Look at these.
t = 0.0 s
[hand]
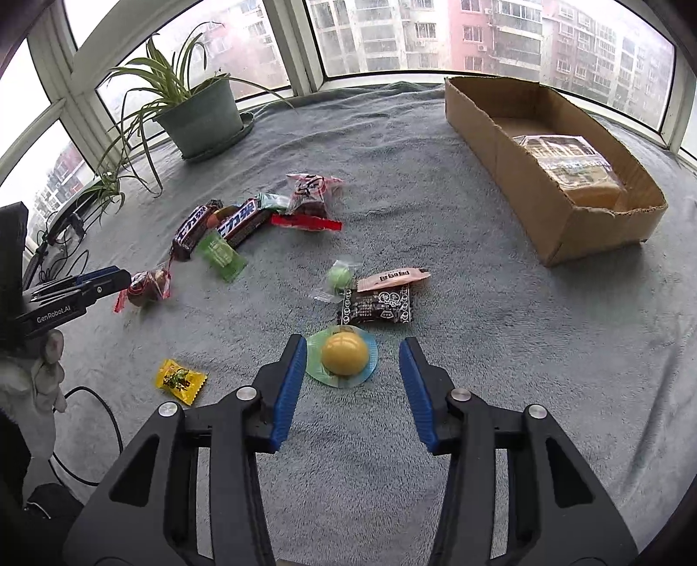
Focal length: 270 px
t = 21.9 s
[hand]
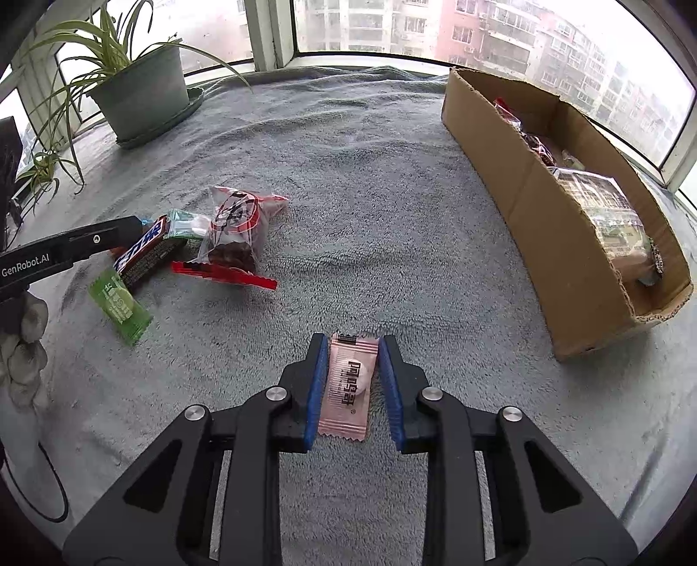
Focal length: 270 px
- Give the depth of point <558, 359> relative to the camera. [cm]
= 11.7
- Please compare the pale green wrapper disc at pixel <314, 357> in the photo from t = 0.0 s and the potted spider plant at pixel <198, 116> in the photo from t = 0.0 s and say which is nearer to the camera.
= pale green wrapper disc
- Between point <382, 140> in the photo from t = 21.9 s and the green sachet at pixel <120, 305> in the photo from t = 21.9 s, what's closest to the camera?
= green sachet at pixel <120, 305> in the photo from t = 21.9 s
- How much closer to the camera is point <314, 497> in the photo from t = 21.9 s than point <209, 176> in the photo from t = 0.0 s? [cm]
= 24.6
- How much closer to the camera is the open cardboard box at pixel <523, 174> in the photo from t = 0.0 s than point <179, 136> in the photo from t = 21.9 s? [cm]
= 7.6
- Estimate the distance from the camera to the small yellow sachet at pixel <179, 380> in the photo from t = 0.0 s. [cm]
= 16.5
